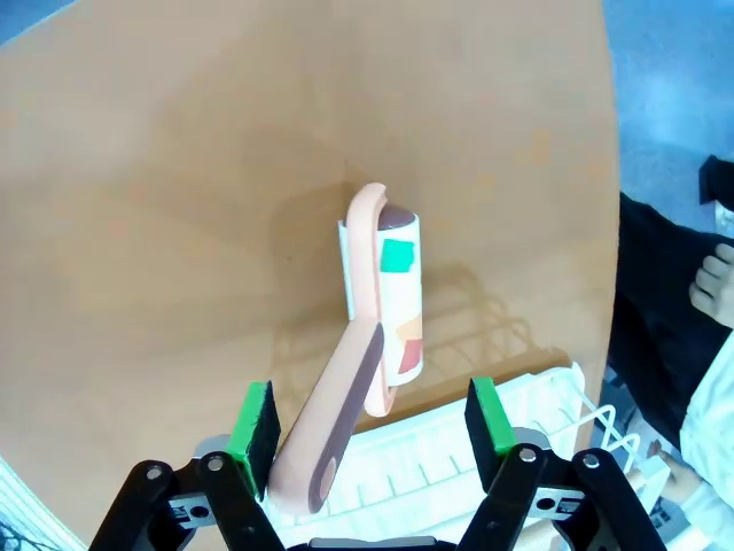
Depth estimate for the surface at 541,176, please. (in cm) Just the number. 26.3
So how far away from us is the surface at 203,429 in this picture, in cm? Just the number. 28.3
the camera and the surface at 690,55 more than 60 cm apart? yep
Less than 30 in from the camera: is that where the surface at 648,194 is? nope
